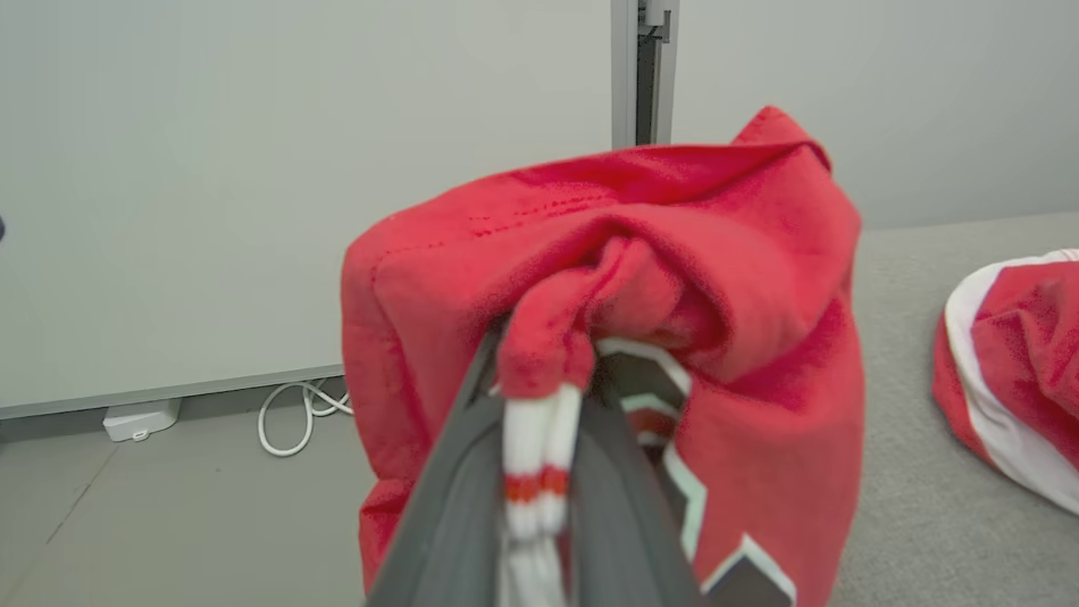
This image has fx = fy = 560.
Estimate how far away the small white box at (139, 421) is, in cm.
78.2
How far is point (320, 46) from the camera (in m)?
0.601
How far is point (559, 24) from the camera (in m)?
0.621
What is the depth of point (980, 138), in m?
0.758
